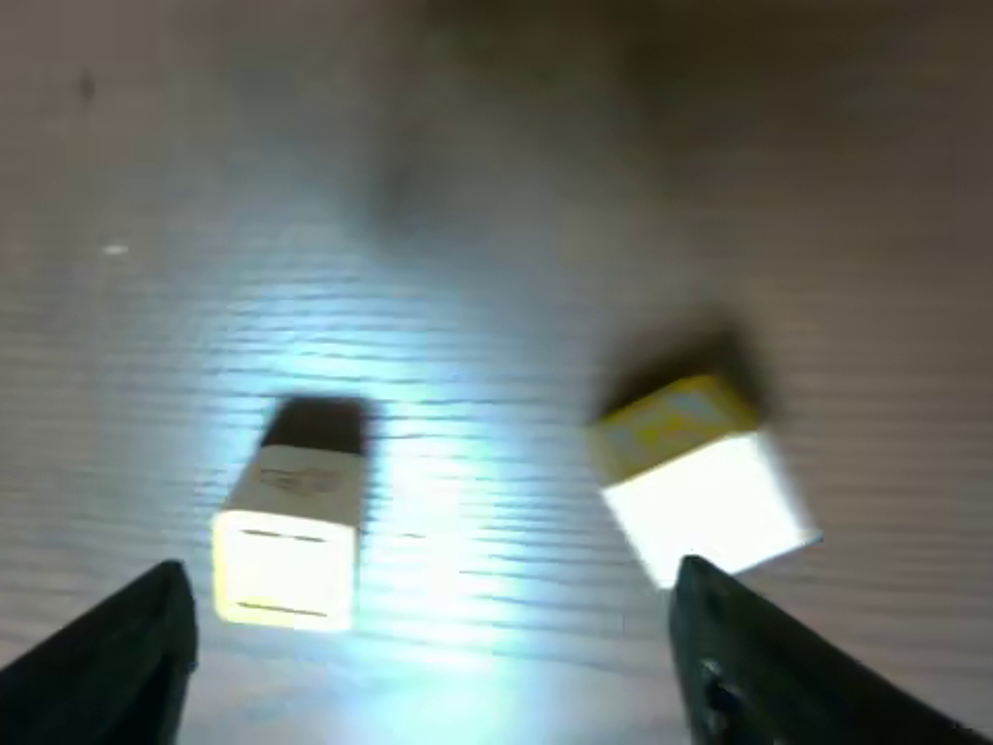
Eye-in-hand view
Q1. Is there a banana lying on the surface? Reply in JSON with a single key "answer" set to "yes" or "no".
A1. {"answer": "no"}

Q2. The pale cube at (290,543), left or right of the fingertips, and how much, in m? Answer in JSON. Use signs: + is right.
A2. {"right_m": -0.029}

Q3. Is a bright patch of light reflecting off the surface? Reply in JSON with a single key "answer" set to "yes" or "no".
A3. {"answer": "yes"}

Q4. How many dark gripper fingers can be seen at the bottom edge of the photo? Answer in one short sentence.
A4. There are two dark gripper fingers.

